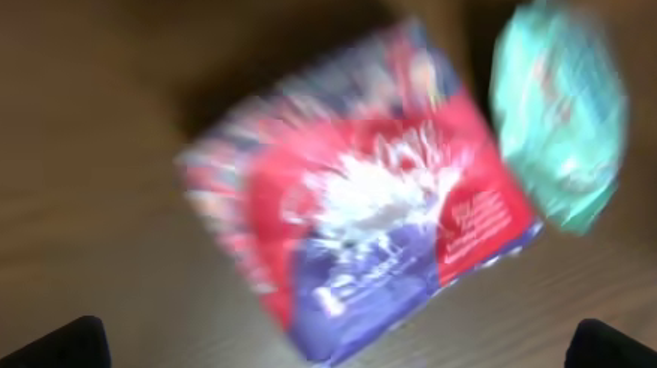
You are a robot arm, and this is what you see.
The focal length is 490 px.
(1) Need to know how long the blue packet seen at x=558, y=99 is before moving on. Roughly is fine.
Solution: Measured along its longest side, the blue packet seen at x=558, y=99 is about 13 centimetres.
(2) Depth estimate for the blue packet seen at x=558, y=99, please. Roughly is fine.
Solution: Measured from the camera, the blue packet seen at x=558, y=99 is 26 centimetres away.
